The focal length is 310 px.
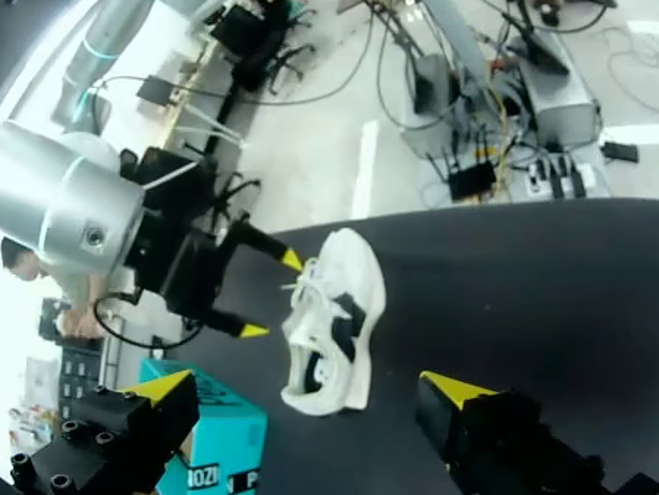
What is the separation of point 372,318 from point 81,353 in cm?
272.1

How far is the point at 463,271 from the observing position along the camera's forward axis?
0.396 m

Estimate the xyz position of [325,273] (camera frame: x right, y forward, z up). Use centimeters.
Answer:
(-0.6, 46.5, -4.0)

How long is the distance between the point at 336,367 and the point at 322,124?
6.637ft

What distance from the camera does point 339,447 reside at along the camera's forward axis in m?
0.420

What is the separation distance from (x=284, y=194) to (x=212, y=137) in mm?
1995

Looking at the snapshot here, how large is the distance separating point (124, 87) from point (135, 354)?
2925 mm

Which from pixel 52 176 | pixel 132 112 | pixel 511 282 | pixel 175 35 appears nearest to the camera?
pixel 52 176

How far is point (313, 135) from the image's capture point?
2.139 metres

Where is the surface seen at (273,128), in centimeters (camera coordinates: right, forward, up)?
(-48.2, 258.3, 105.9)

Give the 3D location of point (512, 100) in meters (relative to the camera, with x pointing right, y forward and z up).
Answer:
(0.687, 0.911, 0.546)

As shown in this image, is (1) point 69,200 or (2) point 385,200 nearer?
(1) point 69,200

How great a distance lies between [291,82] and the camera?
8.860 ft

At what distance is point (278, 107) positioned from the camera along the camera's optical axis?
267.9 centimetres

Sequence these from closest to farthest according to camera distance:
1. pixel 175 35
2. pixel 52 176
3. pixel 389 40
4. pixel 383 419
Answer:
1. pixel 52 176
2. pixel 383 419
3. pixel 389 40
4. pixel 175 35

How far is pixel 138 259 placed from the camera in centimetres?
24.5

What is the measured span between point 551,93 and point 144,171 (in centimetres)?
214.7

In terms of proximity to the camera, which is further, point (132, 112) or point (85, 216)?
point (132, 112)

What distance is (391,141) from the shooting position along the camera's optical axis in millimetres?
1631

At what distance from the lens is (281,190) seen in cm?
217.7

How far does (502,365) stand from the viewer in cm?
31.7

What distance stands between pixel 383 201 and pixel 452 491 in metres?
1.357

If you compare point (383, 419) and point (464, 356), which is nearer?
point (464, 356)
